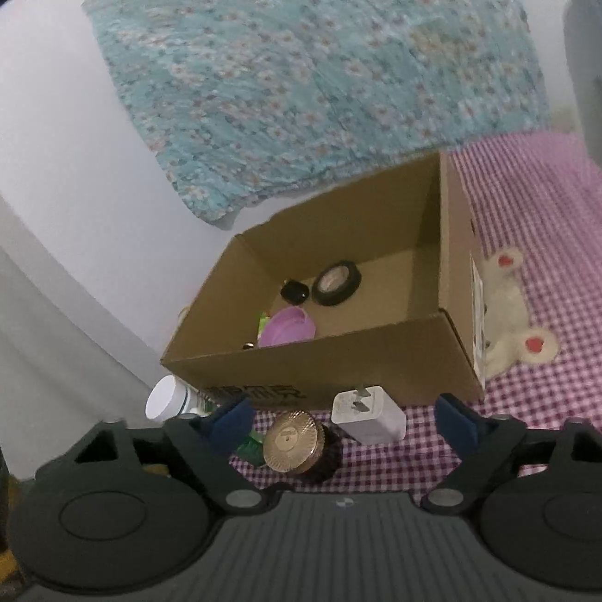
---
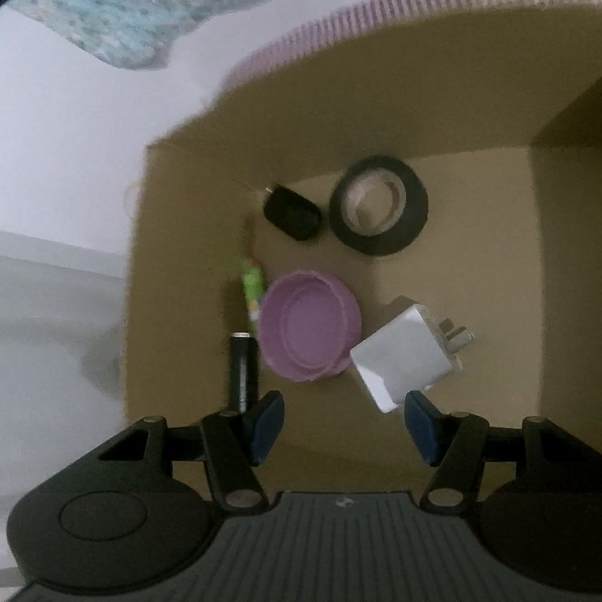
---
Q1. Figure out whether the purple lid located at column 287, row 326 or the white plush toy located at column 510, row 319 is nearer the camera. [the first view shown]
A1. white plush toy

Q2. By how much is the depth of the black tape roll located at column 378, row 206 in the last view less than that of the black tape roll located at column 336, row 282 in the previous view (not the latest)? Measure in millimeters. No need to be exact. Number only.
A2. 219

